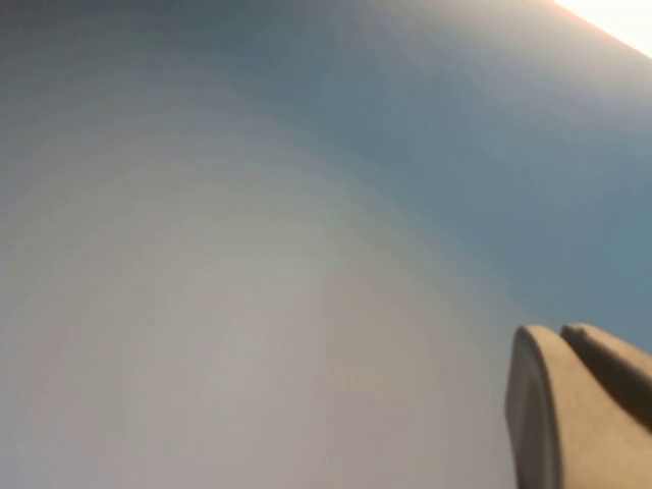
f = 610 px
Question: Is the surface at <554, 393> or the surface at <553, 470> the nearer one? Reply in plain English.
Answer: Looks like the surface at <553, 470>.

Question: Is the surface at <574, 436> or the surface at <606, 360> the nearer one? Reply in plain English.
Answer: Looks like the surface at <574, 436>.

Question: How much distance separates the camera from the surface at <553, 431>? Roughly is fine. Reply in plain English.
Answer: Estimated at 0.07 m.

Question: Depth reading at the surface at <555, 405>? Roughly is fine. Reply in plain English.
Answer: Somewhere near 0.08 m.

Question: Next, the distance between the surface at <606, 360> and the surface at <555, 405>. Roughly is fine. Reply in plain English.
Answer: That's roughly 0.02 m.

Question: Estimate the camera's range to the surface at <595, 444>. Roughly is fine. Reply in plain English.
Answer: The depth is 0.07 m.

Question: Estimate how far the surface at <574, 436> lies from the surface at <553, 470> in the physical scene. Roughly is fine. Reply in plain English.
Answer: Just about 0.01 m.

